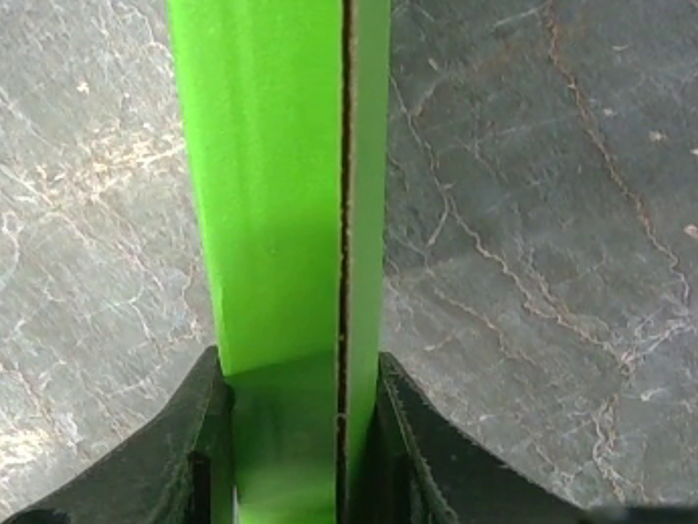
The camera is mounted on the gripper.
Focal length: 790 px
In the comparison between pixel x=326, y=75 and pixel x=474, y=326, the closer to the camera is pixel x=326, y=75.
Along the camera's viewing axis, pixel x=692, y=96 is 179 mm out.
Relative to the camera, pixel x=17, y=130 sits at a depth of 193 mm.
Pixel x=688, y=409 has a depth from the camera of 218 mm.
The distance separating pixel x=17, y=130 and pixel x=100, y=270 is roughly 42 mm.
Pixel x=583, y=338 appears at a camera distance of 210 mm.
